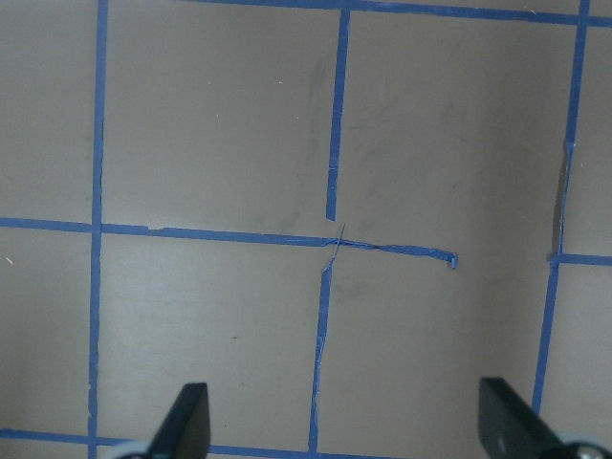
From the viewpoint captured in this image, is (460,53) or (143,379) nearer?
(460,53)

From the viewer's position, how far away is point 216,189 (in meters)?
0.458

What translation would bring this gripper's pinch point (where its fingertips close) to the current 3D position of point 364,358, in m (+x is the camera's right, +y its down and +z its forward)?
(0.049, 0.078, 0.314)

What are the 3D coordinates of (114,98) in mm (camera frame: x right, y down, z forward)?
(-196, -134, 450)

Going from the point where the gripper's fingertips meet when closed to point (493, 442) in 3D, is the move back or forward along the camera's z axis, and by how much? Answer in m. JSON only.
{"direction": "back", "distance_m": 0.027}

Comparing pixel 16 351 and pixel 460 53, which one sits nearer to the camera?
pixel 460 53

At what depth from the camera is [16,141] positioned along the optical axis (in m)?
0.457

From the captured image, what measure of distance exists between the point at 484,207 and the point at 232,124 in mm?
270

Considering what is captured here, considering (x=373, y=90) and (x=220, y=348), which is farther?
(x=220, y=348)

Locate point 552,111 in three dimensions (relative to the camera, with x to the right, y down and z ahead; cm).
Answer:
(24.5, -12.0, 44.3)

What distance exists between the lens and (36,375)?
0.483m

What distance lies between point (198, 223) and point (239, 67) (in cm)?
16.3

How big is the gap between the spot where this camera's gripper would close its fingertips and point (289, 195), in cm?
31.3

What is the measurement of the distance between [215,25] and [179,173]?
0.152 metres

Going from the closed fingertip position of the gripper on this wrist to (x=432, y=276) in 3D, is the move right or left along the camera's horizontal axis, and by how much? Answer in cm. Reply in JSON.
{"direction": "right", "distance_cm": 11.9}

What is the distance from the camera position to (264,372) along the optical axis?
47.8 centimetres

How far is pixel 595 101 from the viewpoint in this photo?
44.1 cm

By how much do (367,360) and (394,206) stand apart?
0.546 feet

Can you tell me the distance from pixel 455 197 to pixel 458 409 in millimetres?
229

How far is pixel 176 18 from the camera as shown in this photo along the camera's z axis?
17.34 inches

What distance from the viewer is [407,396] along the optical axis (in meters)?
0.478

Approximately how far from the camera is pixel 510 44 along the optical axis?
43.7 cm

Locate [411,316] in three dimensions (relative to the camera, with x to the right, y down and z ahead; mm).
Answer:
(110, 90, 468)

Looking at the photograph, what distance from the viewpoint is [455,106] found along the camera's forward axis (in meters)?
0.444

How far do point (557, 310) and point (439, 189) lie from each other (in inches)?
7.06
